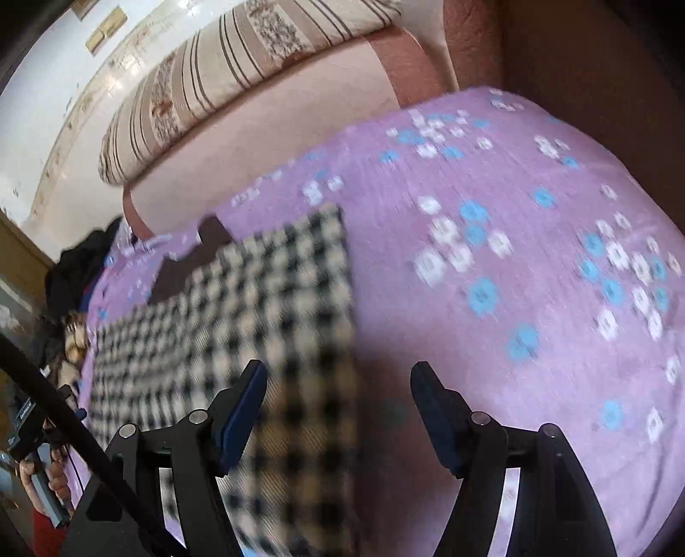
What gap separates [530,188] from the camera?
0.18 m

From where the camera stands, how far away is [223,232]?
31.8 cm

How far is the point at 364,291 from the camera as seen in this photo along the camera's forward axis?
21.0cm

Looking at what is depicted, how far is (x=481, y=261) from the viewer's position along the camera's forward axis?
175 millimetres

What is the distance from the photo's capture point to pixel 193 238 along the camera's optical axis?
1.424 ft

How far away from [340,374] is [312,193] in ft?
0.80

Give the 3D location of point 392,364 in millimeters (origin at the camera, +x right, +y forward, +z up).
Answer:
(36, 169, -46)

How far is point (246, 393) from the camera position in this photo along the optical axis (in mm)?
87

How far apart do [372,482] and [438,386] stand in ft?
0.30

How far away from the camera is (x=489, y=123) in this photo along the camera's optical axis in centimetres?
25.6

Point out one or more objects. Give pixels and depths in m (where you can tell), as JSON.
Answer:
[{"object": "striped cushion", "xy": [240, 64]}, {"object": "bedspread", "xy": [514, 257], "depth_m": 0.163}, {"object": "garment", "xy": [240, 309], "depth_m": 0.211}]

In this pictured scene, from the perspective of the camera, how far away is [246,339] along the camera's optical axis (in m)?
0.19

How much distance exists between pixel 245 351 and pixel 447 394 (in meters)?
0.15

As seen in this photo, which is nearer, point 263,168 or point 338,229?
point 338,229

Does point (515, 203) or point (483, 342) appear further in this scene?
point (515, 203)

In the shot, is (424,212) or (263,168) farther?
(263,168)

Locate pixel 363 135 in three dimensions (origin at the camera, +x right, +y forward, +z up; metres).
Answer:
(0.039, 0.355, 0.249)

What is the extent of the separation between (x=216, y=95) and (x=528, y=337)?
1.827 ft
